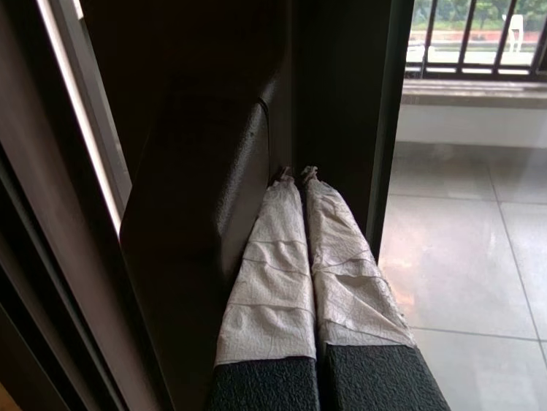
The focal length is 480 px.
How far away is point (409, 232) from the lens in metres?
1.765

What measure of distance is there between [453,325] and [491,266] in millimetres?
298

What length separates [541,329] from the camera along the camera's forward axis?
1459mm

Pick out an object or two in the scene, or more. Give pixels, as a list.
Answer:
- dark latch handle (199, 215)

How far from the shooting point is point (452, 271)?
163.1 cm

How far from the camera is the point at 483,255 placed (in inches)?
66.13

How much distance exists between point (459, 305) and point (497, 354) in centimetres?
18.7

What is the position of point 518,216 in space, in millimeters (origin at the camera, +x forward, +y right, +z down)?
(1793, 915, 41)

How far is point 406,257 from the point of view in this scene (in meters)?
1.681

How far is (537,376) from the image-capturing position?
1.349 metres

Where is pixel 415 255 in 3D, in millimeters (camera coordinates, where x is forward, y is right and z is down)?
(1690, 504, 178)

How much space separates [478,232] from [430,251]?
20.7 centimetres

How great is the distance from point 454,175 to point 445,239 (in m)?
0.357

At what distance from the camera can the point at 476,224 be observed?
1.774m

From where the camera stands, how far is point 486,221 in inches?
70.19
